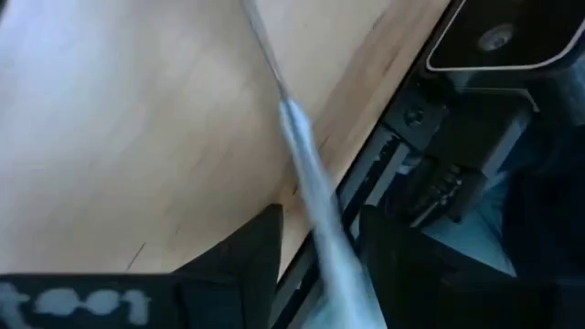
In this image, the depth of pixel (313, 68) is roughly 9.1 cm.
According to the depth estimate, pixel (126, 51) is 7.4 cm from the camera.
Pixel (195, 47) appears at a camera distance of 7.9 cm.
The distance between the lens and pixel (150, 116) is 7.9 cm.
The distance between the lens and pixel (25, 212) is 7.4 cm.
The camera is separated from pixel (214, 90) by 8.3 cm.
